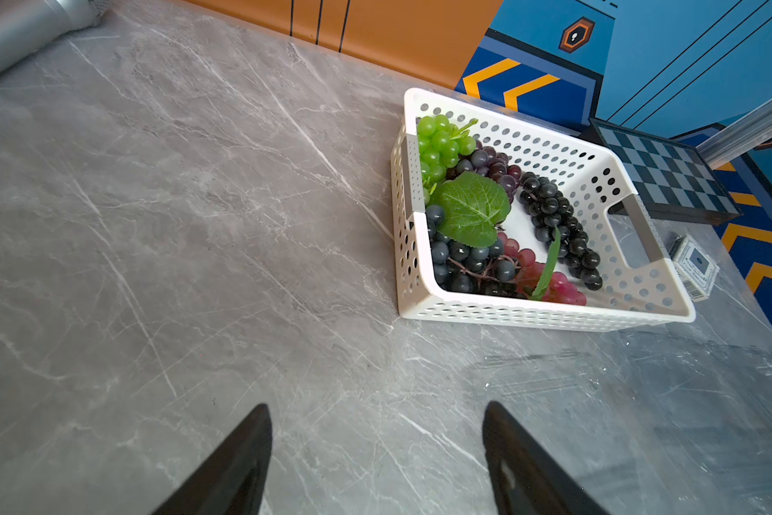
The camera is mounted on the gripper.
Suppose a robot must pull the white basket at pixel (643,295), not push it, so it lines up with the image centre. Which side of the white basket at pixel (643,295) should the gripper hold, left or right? left
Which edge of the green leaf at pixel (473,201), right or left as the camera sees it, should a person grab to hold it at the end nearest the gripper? left
